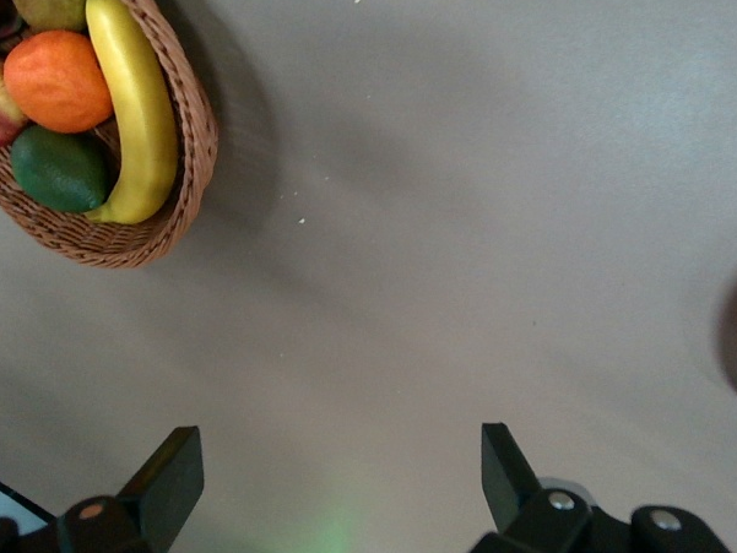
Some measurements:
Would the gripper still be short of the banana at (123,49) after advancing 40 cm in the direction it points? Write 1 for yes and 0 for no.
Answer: 0
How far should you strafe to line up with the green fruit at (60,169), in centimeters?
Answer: 23.9 cm to the left.
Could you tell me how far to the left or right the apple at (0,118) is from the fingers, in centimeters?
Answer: Should be 28.2 cm to the left.
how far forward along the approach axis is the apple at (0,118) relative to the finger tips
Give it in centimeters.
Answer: Around 22.9 cm forward.
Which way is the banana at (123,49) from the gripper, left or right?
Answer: Going by the photo, left.
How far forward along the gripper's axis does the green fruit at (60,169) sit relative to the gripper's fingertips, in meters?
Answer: Close to 0.232 m.
